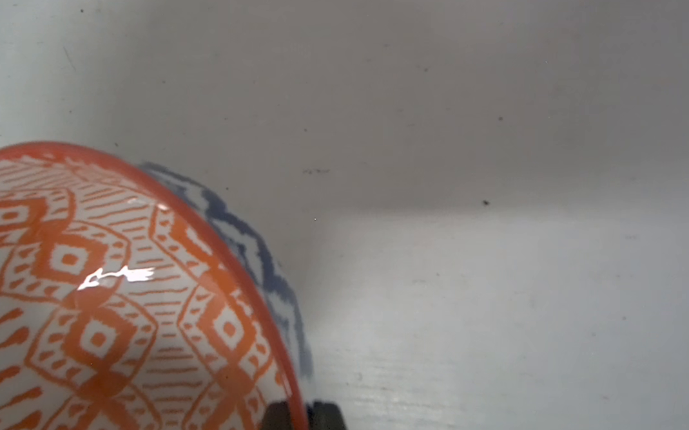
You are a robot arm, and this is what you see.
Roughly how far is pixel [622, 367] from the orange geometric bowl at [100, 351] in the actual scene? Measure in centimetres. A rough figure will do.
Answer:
16
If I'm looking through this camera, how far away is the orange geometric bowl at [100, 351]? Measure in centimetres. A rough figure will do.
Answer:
13
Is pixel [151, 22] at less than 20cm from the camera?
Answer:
Yes.
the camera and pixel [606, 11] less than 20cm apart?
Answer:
Yes.
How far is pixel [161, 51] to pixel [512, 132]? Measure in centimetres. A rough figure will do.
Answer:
11
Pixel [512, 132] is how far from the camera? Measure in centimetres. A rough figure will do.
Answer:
13
